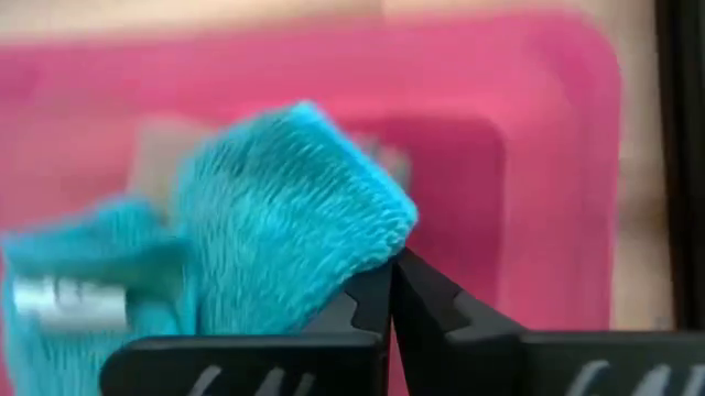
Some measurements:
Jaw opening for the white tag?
Roughly 1.7 cm.
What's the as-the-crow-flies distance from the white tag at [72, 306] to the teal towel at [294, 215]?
Roughly 8.5 cm.
